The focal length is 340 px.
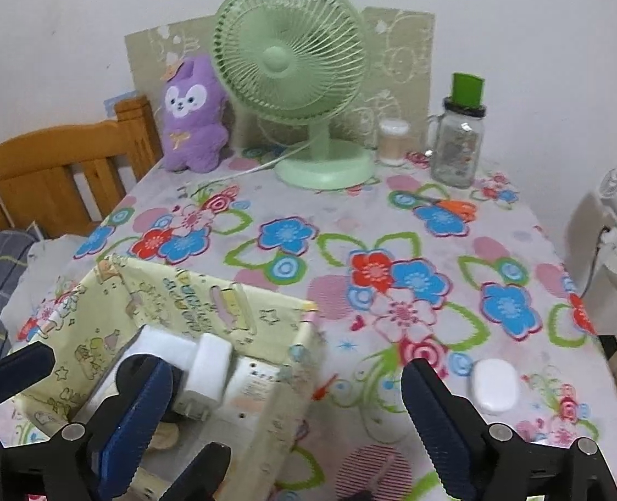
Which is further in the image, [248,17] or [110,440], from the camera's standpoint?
[248,17]

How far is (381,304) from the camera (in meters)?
0.34

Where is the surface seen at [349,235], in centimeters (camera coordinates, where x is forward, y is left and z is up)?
(42.9, -5.2, 1.9)

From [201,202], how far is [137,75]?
359 millimetres

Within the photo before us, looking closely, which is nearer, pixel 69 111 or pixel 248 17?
pixel 248 17

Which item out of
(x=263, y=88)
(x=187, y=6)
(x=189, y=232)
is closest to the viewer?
(x=263, y=88)

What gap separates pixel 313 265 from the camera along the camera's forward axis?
1.270ft

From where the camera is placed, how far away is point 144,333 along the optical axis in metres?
0.30

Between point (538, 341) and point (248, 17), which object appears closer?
point (538, 341)

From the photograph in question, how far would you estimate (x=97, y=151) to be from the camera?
651mm

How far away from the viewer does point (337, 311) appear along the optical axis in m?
0.33

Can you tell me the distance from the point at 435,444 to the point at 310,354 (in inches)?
5.13

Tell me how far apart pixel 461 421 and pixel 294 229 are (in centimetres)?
37.7

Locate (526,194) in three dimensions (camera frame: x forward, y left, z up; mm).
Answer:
(654, -502, 136)

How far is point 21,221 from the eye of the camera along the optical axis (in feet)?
2.64

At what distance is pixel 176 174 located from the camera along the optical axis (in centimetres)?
59.6

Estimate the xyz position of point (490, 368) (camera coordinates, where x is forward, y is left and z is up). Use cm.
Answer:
(25.3, -16.2, -10.0)

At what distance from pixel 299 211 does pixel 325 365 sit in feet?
0.81

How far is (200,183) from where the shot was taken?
0.56 m

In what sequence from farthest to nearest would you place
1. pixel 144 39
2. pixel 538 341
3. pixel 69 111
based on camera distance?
pixel 69 111 → pixel 144 39 → pixel 538 341

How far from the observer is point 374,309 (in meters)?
0.34

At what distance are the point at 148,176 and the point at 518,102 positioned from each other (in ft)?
2.47

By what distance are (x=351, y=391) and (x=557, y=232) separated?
2.511 ft
